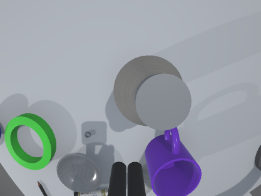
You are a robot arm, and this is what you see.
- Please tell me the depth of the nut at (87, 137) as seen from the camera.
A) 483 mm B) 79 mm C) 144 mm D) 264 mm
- D
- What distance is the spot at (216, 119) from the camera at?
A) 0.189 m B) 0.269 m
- B
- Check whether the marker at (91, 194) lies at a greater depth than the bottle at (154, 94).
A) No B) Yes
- B
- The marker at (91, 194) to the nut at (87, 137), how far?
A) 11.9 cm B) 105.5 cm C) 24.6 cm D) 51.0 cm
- A
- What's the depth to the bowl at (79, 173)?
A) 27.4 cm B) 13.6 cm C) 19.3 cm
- A
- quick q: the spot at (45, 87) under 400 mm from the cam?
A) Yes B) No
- A
